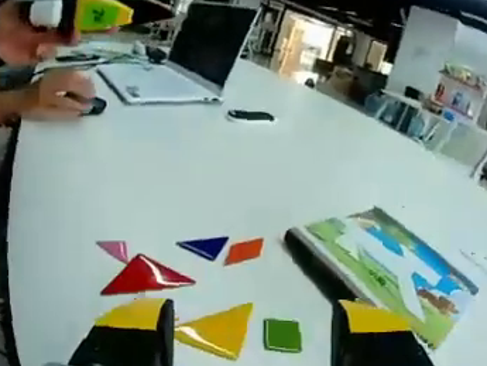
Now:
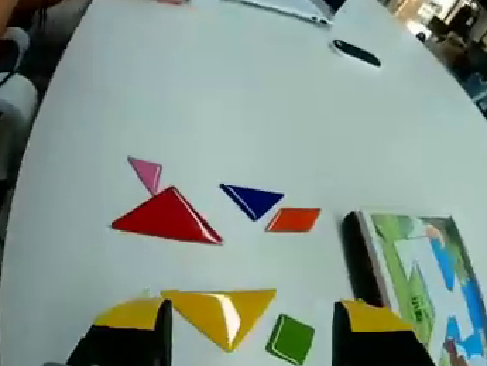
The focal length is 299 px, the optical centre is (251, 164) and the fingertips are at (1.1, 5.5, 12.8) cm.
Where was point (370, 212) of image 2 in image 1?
[304, 225]
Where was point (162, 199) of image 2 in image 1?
[135, 265]
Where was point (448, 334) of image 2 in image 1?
[416, 285]
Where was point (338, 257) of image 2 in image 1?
[290, 265]
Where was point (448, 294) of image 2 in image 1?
[401, 259]
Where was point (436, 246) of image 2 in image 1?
[373, 231]
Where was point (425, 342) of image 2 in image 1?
[399, 300]
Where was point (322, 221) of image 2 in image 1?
[267, 245]
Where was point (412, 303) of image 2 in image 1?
[370, 274]
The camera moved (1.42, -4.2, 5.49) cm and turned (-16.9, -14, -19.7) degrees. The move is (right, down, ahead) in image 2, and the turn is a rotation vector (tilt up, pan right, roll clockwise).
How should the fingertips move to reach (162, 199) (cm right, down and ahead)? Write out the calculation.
Same point in image 1: (135, 265)
Lens distortion: too large to triangulate
Depth ≈ 21.9 cm
Right of the camera ≈ -6.7 cm
Down from the camera ≈ 2.7 cm
Offset = (right, down, depth) - fingertips = (-6.7, 2.7, 21.9) - (1.1, 5.5, 12.8) = (-7.8, -2.8, 9.1) cm
Is that point where the fingertips would close? no
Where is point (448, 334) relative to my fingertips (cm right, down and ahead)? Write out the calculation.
Same point in image 1: (416, 285)
Lens distortion: too large to triangulate
Depth ≈ 20.5 cm
Right of the camera ≈ 18.9 cm
Down from the camera ≈ 16.3 cm
Offset = (right, down, depth) - fingertips = (18.9, 16.3, 20.5) - (1.1, 5.5, 12.8) = (17.8, 10.8, 7.7) cm
Is that point where the fingertips would close? no
